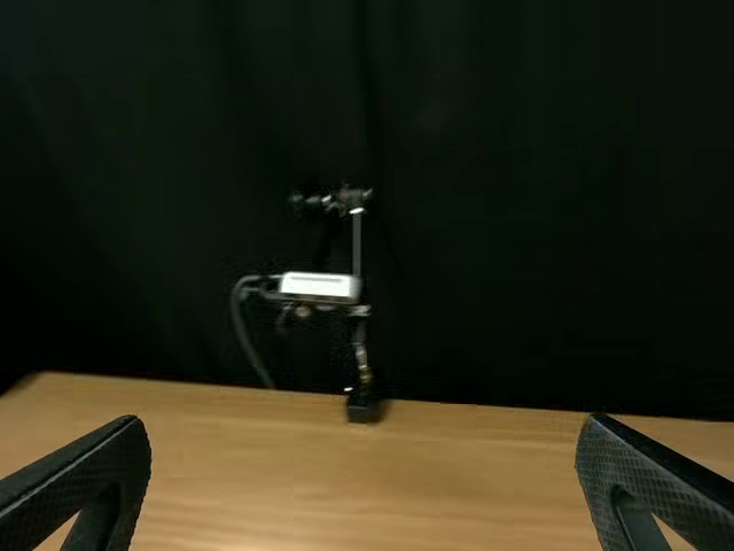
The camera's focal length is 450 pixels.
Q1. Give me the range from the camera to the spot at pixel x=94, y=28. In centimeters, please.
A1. I'd say 56.1 cm.

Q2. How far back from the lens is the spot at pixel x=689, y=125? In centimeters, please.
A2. Somewhere near 46.9 cm.

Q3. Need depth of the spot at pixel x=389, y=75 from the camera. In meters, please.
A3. The depth is 0.518 m.

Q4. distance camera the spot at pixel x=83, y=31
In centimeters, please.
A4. It's roughly 56.7 cm from the lens.

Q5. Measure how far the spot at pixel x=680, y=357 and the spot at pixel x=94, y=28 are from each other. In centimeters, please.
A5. I get 90.0 cm.

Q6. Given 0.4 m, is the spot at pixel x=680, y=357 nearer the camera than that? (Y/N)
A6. N

